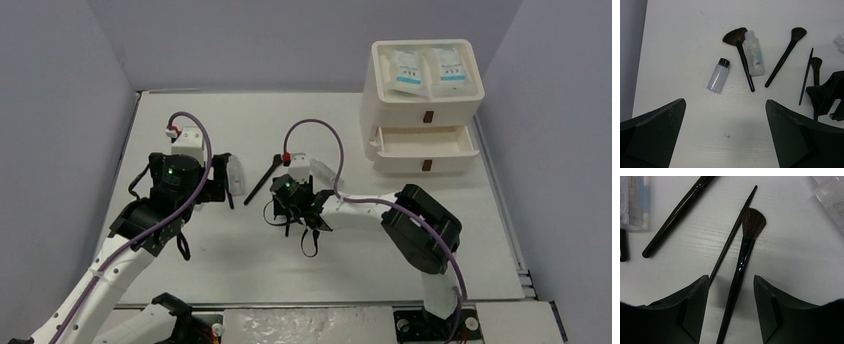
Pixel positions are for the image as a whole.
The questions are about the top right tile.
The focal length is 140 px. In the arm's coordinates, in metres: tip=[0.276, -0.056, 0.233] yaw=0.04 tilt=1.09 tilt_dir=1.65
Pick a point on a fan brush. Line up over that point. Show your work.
Fan brush: at (740, 51)
Spot straight below the gripper: (735, 109)
Error right in the image ≈ 0.013 m
Error up in the image ≈ 0.157 m
Image right, in the arm's axes = (cos(yaw), sin(yaw)) = (cos(0.04), sin(0.04)) = (0.999, 0.040)
Image up, in the arm's axes = (-sin(yaw), cos(yaw)) = (-0.040, 0.999)
Move = error right × image right + error up × image up = 0.013 × (0.999, 0.040) + 0.157 × (-0.040, 0.999) = (0.007, 0.157) m
New position = tip + move = (0.276, -0.056) + (0.007, 0.157) = (0.283, 0.101) m
Distance to move = √(0.007² + 0.157²) = 0.157 m
Lined up before moving (within 0.02 m)? 0.157 ≥ 0.02, so no
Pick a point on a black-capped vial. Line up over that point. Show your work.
Black-capped vial: at (718, 75)
Spot straight below the gripper: (735, 109)
Error right in the image ≈ -0.044 m
Error up in the image ≈ 0.086 m
Image right, in the arm's axes = (cos(yaw), sin(yaw)) = (cos(0.04), sin(0.04)) = (0.999, 0.040)
Image up, in the arm's axes = (-sin(yaw), cos(yaw)) = (-0.040, 0.999)
Move = error right × image right + error up × image up = -0.044 × (0.999, 0.040) + 0.086 × (-0.040, 0.999) = (-0.047, 0.084) m
New position = tip + move = (0.276, -0.056) + (-0.047, 0.084) = (0.229, 0.028) m
Distance to move = √((-0.047)² + 0.084²) = 0.096 m
Lined up before moving (within 0.02 m)? 0.096 ≥ 0.02, so no
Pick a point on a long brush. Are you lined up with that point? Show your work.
Long brush: at (783, 58)
Spot straight below the gripper: (735, 109)
Error right in the image ≈ 0.127 m
Error up in the image ≈ 0.131 m
Image right, in the arm's axes = (cos(yaw), sin(yaw)) = (cos(0.04), sin(0.04)) = (0.999, 0.040)
Image up, in the arm's axes = (-sin(yaw), cos(yaw)) = (-0.040, 0.999)
Move = error right × image right + error up × image up = 0.127 × (0.999, 0.040) + 0.131 × (-0.040, 0.999) = (0.122, 0.136) m
New position = tip + move = (0.276, -0.056) + (0.122, 0.136) = (0.398, 0.080) m
Distance to move = √(0.122² + 0.136²) = 0.183 m
Lined up (within 0.02 m)? 0.183 ≥ 0.02, so no
